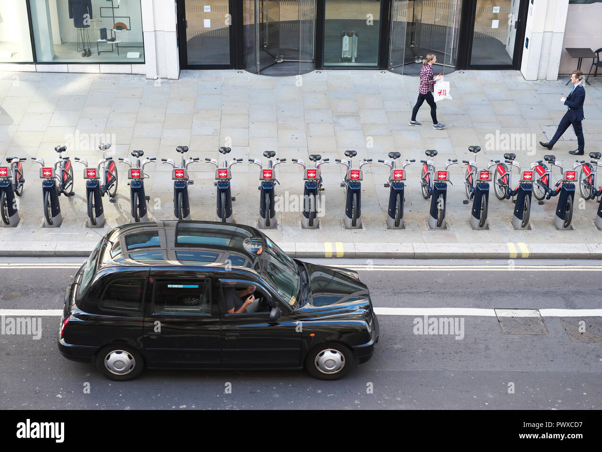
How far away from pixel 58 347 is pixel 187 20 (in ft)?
37.3

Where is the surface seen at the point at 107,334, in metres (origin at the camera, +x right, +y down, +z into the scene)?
(-2.02, 1.13, 7.72)

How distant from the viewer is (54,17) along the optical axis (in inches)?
685

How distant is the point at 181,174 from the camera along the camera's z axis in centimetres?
1143

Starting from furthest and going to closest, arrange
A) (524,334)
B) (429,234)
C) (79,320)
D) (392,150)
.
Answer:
(392,150) > (429,234) > (524,334) > (79,320)

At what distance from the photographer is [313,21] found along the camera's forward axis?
1820 cm

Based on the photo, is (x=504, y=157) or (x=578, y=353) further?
(x=504, y=157)

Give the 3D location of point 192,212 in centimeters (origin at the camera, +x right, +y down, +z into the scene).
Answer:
(-179, -23, 1217)

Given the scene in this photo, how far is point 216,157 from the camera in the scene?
13989mm

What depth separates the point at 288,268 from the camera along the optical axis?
28.2 ft

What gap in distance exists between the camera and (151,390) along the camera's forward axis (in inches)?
311

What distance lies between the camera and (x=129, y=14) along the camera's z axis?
17.4 metres

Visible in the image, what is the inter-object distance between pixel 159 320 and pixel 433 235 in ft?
17.6

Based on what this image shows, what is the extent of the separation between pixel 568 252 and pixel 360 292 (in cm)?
432

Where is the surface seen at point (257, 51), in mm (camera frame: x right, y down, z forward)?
(-1076, -4293, 18248)

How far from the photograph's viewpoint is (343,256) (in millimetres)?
11134

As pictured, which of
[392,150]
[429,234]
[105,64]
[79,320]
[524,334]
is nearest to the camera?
[79,320]

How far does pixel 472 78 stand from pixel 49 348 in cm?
1295

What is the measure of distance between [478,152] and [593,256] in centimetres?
329

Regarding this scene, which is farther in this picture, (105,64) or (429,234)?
(105,64)

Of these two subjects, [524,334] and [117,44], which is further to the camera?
[117,44]

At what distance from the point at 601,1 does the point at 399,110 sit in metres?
5.79

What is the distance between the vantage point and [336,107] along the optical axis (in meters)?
16.4
